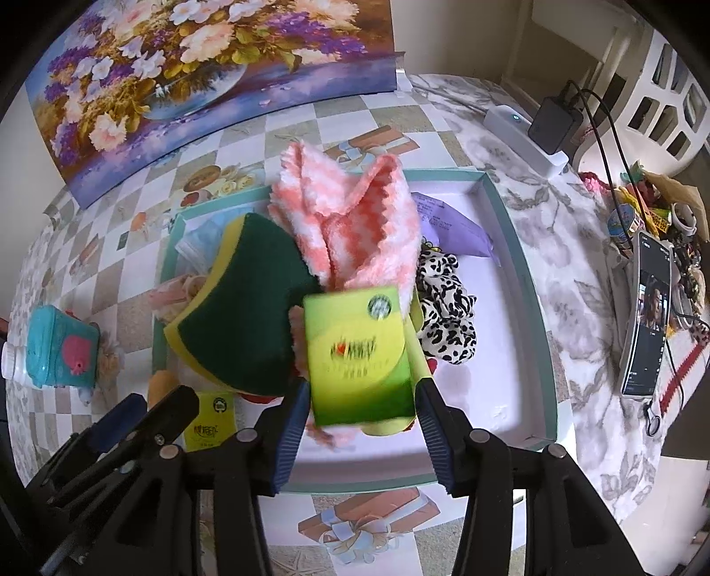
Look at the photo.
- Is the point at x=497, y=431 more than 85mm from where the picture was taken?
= Yes
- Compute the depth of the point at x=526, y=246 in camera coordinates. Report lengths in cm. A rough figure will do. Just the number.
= 22
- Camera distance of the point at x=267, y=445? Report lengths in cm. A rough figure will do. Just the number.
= 7
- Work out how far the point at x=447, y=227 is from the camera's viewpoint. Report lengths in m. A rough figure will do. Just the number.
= 0.18
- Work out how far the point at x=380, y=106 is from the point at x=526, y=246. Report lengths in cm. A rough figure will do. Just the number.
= 25
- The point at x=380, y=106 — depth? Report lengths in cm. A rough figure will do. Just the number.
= 28
